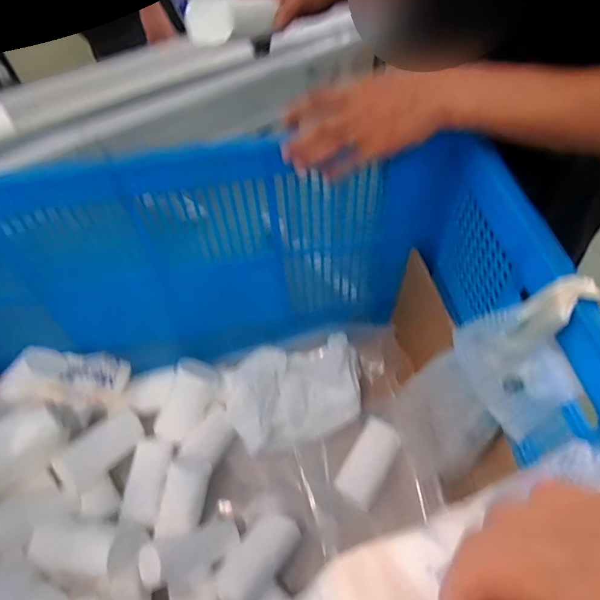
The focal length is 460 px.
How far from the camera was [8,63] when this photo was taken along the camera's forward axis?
168.5 centimetres

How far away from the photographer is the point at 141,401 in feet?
2.556

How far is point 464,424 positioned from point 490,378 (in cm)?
12.3

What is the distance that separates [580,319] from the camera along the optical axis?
0.358 m

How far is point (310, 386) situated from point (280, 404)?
0.063 meters

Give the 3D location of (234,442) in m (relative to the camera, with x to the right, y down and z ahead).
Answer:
(-0.112, 0.245, 0.795)

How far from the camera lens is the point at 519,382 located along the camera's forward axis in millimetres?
414

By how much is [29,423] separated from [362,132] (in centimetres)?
62.4

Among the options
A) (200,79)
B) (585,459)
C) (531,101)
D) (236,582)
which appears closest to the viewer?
(585,459)

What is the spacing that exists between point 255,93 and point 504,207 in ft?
2.305

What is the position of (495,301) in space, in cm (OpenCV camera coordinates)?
(20.7, 0.2, 48.5)

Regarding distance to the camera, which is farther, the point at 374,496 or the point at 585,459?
the point at 374,496

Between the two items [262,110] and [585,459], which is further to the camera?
[262,110]

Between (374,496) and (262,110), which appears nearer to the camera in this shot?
(374,496)

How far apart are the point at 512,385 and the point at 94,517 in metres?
0.650

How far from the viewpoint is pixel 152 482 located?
0.750m

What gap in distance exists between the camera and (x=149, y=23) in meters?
1.068

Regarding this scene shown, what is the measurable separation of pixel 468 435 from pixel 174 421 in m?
0.486

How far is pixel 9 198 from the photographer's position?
495 mm

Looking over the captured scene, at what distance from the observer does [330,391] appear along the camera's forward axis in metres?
0.769

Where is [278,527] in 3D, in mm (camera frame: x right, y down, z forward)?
(-32, 338, 692)

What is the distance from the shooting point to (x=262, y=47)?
0.627 metres

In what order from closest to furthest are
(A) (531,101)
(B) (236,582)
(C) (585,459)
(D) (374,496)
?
(C) (585,459) < (A) (531,101) < (B) (236,582) < (D) (374,496)
